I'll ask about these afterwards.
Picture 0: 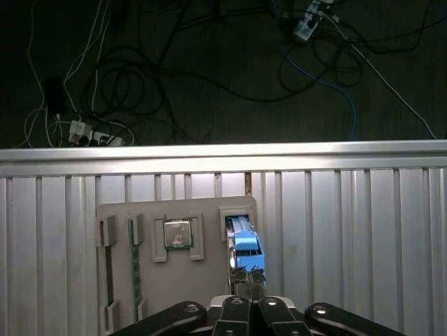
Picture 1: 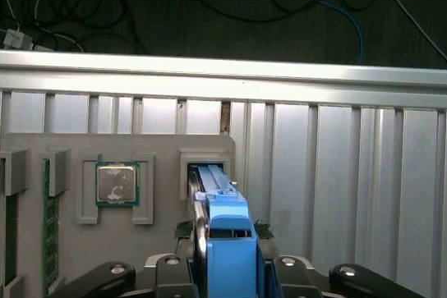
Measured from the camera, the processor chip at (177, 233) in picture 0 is 13in away.
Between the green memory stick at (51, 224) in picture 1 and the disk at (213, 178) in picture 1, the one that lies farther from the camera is the green memory stick.
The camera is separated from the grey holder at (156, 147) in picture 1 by 11in.
